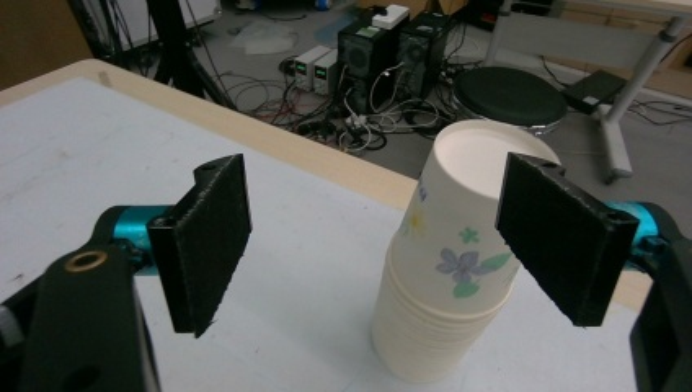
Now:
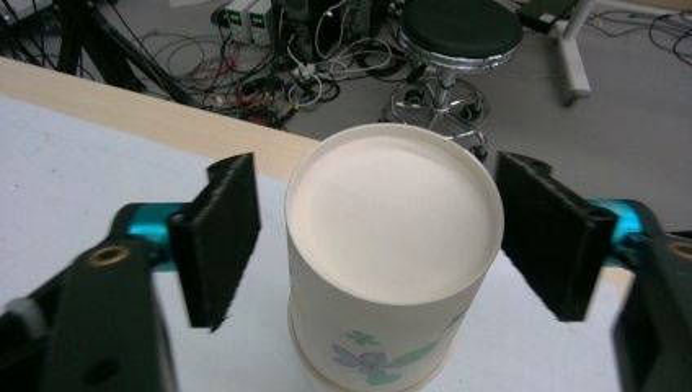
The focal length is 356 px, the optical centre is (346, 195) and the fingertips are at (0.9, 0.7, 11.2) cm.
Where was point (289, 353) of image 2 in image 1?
[355, 321]
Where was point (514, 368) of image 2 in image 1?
[546, 366]
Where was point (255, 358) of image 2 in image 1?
[326, 323]
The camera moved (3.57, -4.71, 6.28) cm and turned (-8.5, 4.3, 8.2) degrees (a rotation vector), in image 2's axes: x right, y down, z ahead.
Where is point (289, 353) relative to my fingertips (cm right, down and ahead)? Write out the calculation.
Match in image 1: (355, 321)
Lens distortion: small
With the camera's turn undone = (355, 321) rotated by (8.5, -4.3, -8.2) degrees = (342, 264)
Parallax in y = 264 − 353 = -89 px
Pixels from centre = 264 − 195 = 69 px
Depth = (focal length × move down − pixels from centre × move ahead) ÷ parallax = (356 × (-4.71) − 69 × 6.28) ÷ (-89) = (-1676.76 − 433.32) ÷ (-89) = -2110.08 ÷ (-89) = 23.7 cm
Right of the camera = (x − centre x) × depth ÷ focal length = (289 − 346) × 23.7 ÷ 356 = -3.8 cm
Down from the camera = (y − centre y) × depth ÷ focal length = (353 − 195) × 23.7 ÷ 356 = 10.5 cm
Offset = (right, down, depth) − fingertips = (-3.8, 10.5, 23.7) − (0.9, 0.7, 11.2) = (-4.7, 9.8, 12.5) cm
If I closed now, would that point be between the fingertips? no
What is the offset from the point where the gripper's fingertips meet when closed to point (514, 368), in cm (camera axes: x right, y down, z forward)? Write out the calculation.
Match in image 1: (546, 366)
Lens distortion: small
With the camera's turn undone = (546, 366) rotated by (8.5, -4.3, -8.2) degrees = (520, 275)
Parallax in y = 275 − 368 = -93 px
Pixels from centre = 275 − 195 = 80 px
Depth = (focal length × move down − pixels from centre × move ahead) ÷ parallax = (356 × (-4.71) − 80 × 6.28) ÷ (-93) = (-1676.76 − 502.4) ÷ (-93) = -2179.16 ÷ (-93) = 23.4 cm
Right of the camera ≈ 11.2 cm
Down from the camera ≈ 11.5 cm
Offset = (right, down, depth) − fingertips = (11.2, 11.5, 23.4) − (0.9, 0.7, 11.2) = (10.3, 10.8, 12.2) cm
If I closed now, would that point be between the fingertips? no
